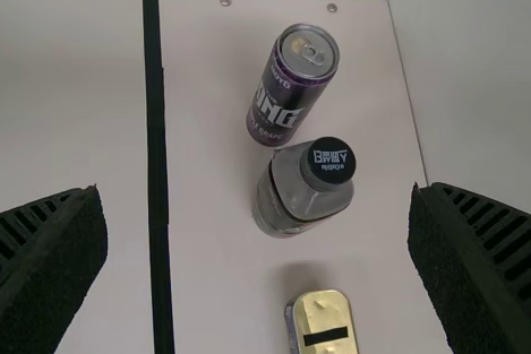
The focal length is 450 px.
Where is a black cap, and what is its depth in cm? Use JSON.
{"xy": [330, 157], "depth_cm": 33.0}
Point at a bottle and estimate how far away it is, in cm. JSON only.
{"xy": [305, 187], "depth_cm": 34.3}
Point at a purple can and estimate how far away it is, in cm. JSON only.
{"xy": [302, 62], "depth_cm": 36.8}
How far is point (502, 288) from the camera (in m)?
0.071
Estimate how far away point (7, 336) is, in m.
0.070
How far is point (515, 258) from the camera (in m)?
0.077
